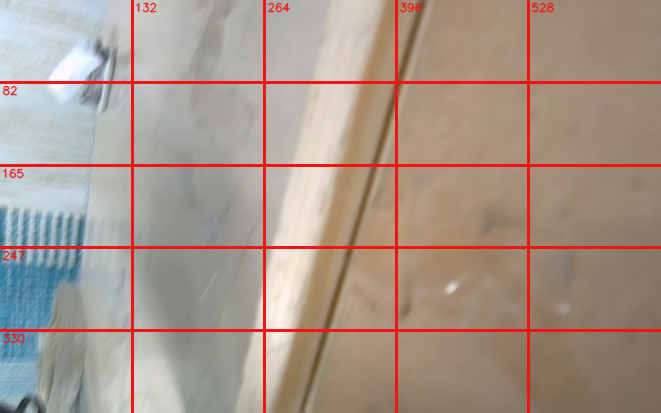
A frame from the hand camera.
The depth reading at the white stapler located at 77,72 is 0.375 m.
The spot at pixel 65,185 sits 0.543 m from the camera.
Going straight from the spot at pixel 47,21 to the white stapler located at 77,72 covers 0.175 m.
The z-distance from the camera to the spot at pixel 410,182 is 0.083 m.
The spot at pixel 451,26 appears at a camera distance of 0.081 m.
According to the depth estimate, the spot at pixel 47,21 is 0.492 m from the camera.
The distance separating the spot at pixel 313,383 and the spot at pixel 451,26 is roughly 0.063 m.
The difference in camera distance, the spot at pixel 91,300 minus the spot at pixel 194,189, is 0.214 m.
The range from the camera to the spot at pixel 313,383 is 0.096 m.
